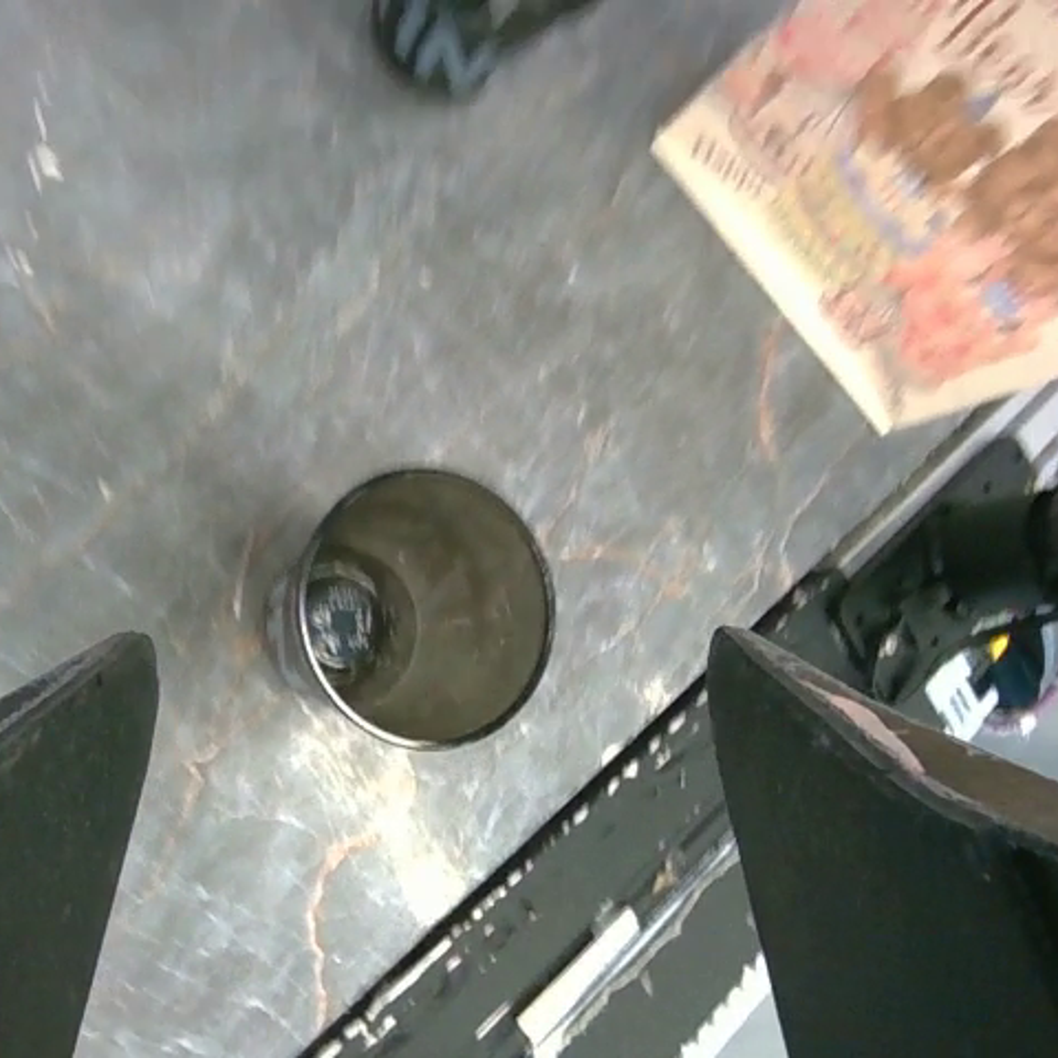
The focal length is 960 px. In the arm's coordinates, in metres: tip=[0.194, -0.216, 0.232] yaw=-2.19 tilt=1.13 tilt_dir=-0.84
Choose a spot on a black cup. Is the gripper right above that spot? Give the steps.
Black cup: pixel (415, 596)
Going straight down, the gripper lands at: (177, 693)
Error right in the image ≈ 0.090 m
Error up in the image ≈ 0.039 m
Image right, in the arm's axes = (cos(yaw), sin(yaw)) = (cos(-2.19), sin(-2.19)) = (-0.580, -0.814)
Image up, in the arm's axes = (-sin(yaw), cos(yaw)) = (0.814, -0.580)
Move = error right · image right + error up · image up = 0.090 · (-0.580, -0.814) + 0.039 · (0.814, -0.580) = (-0.020, -0.096) m
Target = tip + move = (0.194, -0.216) + (-0.020, -0.096) = (0.174, -0.312) m
Distance to move = √((-0.020)² + (-0.096)²) = 0.098 m
Lined up (within 0.02 m)? 0.098 ≥ 0.02, so no
